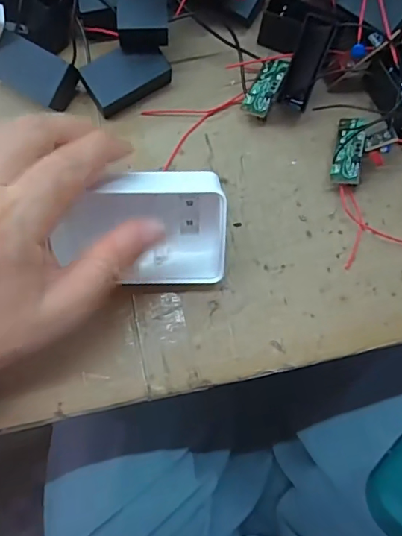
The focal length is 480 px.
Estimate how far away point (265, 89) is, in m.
0.283
